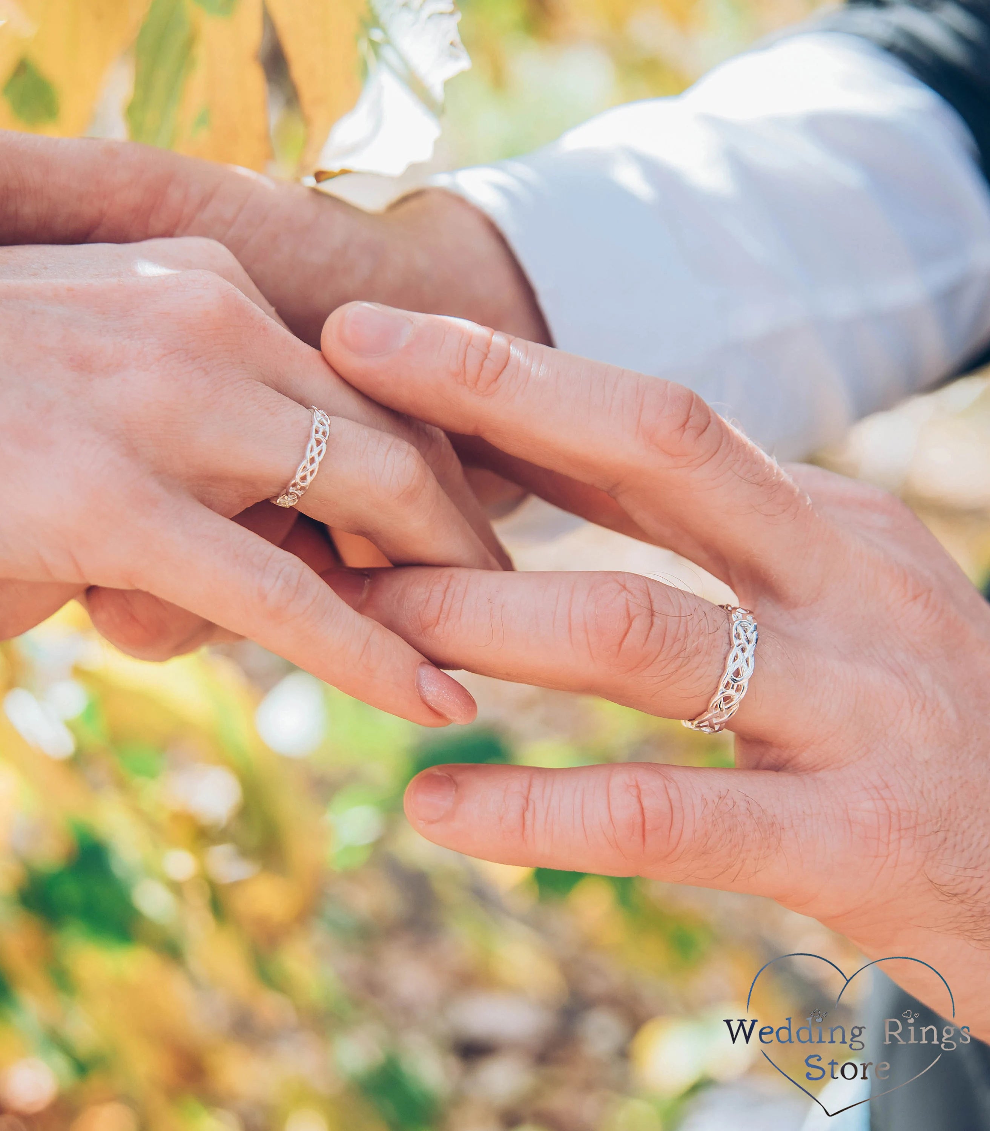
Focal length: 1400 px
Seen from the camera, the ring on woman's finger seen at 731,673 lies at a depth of 23 centimetres.
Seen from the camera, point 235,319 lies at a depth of 22 centimetres.
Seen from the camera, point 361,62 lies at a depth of 24 centimetres.
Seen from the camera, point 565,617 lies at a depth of 22 centimetres.
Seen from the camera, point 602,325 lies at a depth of 29 centimetres.
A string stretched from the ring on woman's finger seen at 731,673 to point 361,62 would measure 12 centimetres.
